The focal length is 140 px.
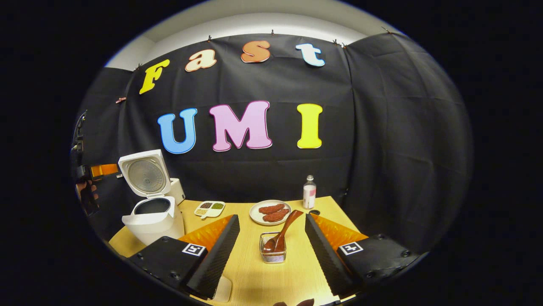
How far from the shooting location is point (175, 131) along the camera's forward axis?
698 mm

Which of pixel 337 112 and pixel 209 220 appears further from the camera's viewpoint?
pixel 337 112

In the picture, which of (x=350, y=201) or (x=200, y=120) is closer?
(x=200, y=120)

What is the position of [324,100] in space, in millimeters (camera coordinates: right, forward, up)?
(336, 769, 412)

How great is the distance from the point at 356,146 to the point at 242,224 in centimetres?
87.9

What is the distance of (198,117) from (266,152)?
49.0 cm

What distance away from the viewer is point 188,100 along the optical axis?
0.677 m

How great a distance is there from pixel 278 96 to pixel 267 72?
0.206 meters

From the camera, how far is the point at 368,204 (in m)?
0.672

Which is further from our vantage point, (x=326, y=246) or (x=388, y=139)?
(x=388, y=139)

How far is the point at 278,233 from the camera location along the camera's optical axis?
36.7 cm

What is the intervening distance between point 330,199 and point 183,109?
3.522 feet

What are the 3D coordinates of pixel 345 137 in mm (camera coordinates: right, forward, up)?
(489, 818, 140)

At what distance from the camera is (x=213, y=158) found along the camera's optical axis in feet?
2.538

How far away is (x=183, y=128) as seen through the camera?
0.708 m

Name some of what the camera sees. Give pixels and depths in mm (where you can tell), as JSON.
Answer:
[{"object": "toaster", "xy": [177, 190], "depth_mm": 680}, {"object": "white rice cooker", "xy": [152, 221]}, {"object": "wooden table", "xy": [263, 280]}, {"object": "small bottle", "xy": [309, 192], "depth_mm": 582}, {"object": "wire chopstick holder", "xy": [272, 256]}, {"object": "brown wooden spoon", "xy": [281, 233], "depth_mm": 340}]

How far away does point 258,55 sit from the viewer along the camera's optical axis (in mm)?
679

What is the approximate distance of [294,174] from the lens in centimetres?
82.9
